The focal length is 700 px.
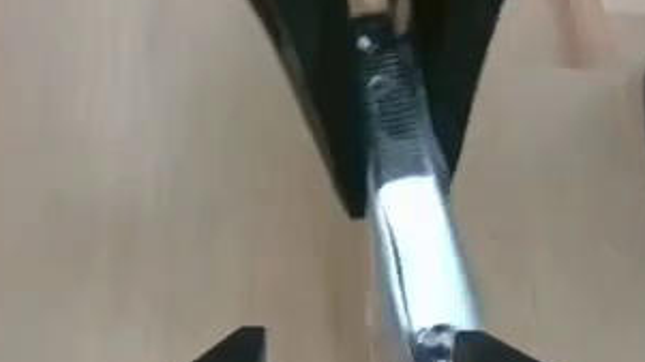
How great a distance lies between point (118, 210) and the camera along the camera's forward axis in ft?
0.65

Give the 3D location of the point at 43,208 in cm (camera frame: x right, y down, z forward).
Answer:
(-7.9, 0.8, 19.5)

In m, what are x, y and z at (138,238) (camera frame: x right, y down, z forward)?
(-0.052, 0.017, 0.195)

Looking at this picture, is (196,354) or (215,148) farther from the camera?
(215,148)

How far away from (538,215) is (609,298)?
0.03m

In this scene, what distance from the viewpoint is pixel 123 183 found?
203 millimetres

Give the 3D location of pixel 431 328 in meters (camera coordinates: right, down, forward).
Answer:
(0.020, 0.028, 0.129)

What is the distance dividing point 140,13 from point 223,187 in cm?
6.9

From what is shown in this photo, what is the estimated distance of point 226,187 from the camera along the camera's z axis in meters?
0.21

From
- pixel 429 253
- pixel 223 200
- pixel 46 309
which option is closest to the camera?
pixel 429 253

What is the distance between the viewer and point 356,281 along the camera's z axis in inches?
7.88

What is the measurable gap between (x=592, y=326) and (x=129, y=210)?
0.460 feet

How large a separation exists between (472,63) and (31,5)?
15.3cm

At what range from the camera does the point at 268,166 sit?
21.3cm

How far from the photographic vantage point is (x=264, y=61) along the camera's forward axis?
0.23 m

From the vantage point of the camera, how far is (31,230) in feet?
0.63

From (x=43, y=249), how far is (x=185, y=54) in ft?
0.25

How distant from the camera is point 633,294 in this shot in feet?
0.70

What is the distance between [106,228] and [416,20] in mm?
104

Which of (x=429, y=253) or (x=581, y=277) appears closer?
(x=429, y=253)

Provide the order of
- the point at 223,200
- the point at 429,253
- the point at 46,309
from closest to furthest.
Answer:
the point at 429,253 < the point at 46,309 < the point at 223,200

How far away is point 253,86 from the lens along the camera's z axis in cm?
22.5
